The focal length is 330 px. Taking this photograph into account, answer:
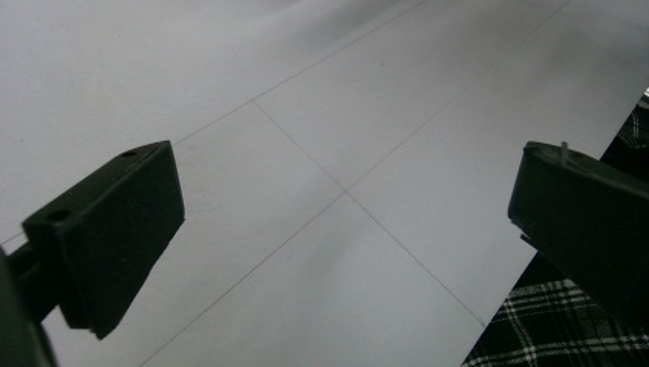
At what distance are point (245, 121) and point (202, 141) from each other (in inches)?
1.22

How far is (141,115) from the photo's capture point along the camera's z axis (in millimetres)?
214

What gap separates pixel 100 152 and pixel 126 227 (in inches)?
6.43

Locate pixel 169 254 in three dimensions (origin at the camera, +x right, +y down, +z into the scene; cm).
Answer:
(-8.3, 3.8, 17.6)

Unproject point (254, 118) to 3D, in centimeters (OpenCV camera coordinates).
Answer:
(-4.7, -4.4, 22.6)

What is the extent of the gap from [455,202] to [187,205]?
0.166 metres

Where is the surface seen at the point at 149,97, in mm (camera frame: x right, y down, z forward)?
(-118, -58, 222)

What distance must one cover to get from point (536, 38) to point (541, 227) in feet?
1.038

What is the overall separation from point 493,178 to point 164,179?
21.6 centimetres

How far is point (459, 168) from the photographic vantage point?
0.230 metres

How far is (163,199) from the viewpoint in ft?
0.263

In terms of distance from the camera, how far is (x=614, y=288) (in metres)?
0.064

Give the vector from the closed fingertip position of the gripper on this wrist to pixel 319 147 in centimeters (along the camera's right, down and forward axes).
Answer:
(-0.8, -2.0, 11.4)

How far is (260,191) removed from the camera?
0.201m

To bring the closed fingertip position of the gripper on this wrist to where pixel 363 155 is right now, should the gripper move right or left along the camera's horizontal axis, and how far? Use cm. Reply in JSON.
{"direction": "right", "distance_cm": 2.1}

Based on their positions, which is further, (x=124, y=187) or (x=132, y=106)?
(x=132, y=106)

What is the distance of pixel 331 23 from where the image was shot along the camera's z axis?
283mm

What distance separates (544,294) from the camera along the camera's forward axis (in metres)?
0.201

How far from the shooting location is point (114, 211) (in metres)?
0.064

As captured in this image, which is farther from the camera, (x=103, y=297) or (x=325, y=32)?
(x=325, y=32)

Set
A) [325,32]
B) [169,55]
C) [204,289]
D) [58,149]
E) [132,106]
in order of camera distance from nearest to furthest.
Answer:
[204,289] → [58,149] → [132,106] → [169,55] → [325,32]

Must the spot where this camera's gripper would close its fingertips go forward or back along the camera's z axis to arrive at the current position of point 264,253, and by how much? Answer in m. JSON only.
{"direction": "forward", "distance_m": 0.076}

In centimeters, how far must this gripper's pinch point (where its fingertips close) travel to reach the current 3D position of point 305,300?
9.5

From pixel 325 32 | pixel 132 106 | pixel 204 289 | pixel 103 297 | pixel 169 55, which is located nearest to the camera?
pixel 103 297

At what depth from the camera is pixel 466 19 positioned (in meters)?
0.313

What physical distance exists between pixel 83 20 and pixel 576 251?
0.322 metres

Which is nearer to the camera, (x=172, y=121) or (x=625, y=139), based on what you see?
(x=172, y=121)
